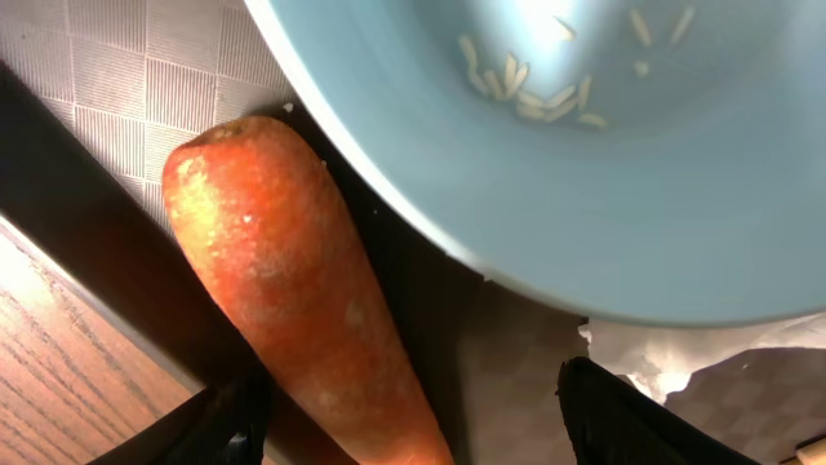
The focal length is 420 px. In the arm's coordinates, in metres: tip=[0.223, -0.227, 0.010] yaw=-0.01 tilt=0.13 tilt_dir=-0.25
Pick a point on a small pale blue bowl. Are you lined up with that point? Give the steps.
Small pale blue bowl: at (647, 221)
Spot straight below the gripper: (411, 381)
Gap right in the picture ≈ 0.037 m
Gap up in the picture ≈ 0.045 m
Picture right, in the arm's axes = (cos(yaw), sin(yaw)) = (cos(-0.01), sin(-0.01)) = (1.000, -0.010)
Picture up, in the arm's axes = (-sin(yaw), cos(yaw)) = (0.010, 1.000)
Move = gap right × picture right + gap up × picture up = 0.037 × (1.000, -0.010) + 0.045 × (0.010, 1.000) = (0.037, 0.045) m
New position = tip + move = (0.223, -0.227) + (0.037, 0.045) = (0.260, -0.182) m
Distance to move = √(0.037² + 0.045²) = 0.058 m
Lined up (within 0.02 m)? 0.058 ≥ 0.02, so no
